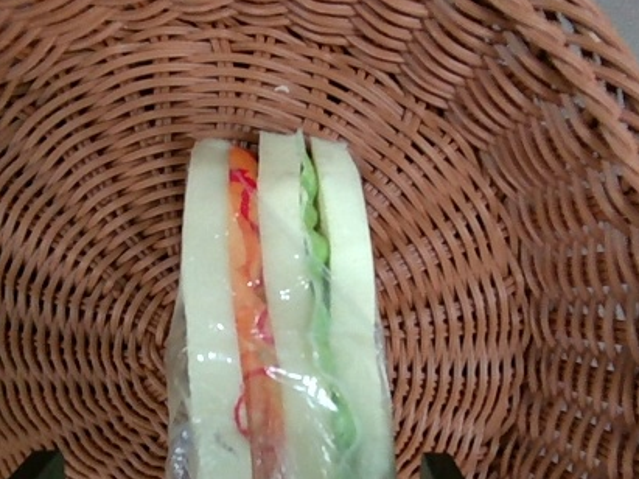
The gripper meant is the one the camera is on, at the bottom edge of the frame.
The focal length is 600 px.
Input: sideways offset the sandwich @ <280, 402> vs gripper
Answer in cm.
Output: Right: 0.9 cm
